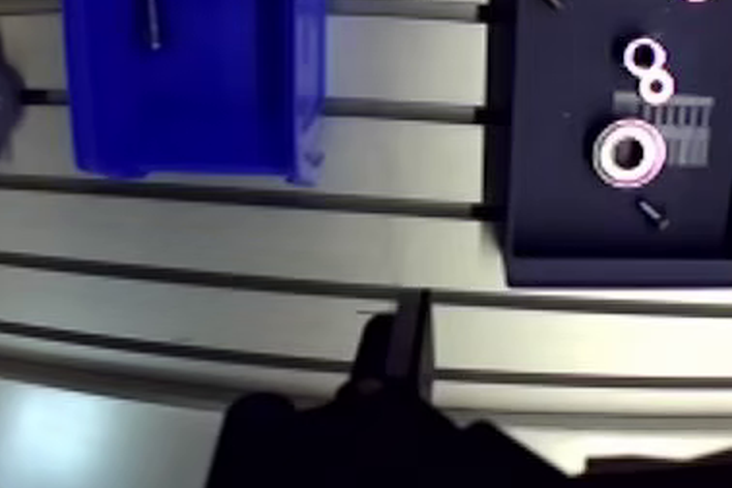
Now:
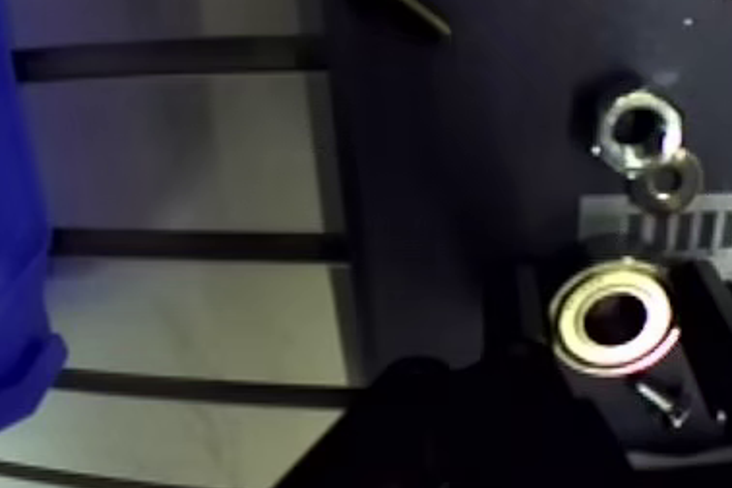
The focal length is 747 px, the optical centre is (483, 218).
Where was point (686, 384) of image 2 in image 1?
[667, 205]
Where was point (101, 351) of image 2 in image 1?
[337, 178]
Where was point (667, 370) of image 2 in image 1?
[657, 196]
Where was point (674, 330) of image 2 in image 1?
[659, 162]
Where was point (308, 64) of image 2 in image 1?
[485, 18]
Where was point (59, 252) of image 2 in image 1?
[327, 114]
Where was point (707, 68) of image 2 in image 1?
[675, 32]
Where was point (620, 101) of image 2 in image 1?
[636, 41]
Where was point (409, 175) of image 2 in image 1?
[534, 75]
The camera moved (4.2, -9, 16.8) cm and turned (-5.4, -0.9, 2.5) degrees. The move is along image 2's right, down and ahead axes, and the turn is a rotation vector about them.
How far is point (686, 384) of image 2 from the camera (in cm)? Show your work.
Match in image 1: (667, 205)
Lens distortion: too large to triangulate
Depth by eye ≈ 19.9 cm
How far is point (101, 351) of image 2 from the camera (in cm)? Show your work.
Match in image 1: (337, 178)
Lens distortion: too large to triangulate
Depth by eye ≈ 19.7 cm
